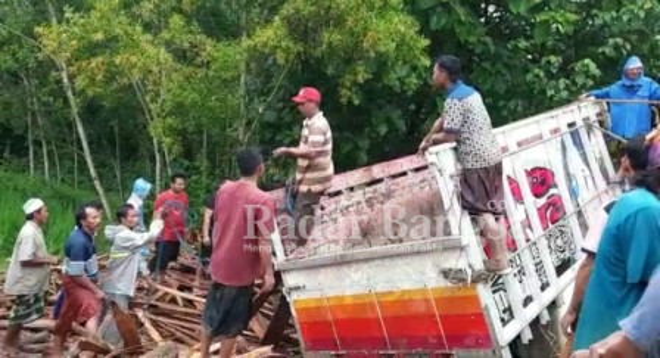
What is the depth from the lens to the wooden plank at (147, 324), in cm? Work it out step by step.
Opposite edges: (135, 308), (160, 343)
Actual span across the view ≈ 37.3 cm
Span in pixels = √((160 - 135)² + (343 - 308)²) = 43 px
Focal length ≈ 880 px
Distance = focal length · actual span / span in pixels = 880 · 37.3 / 43 = 763.3 cm
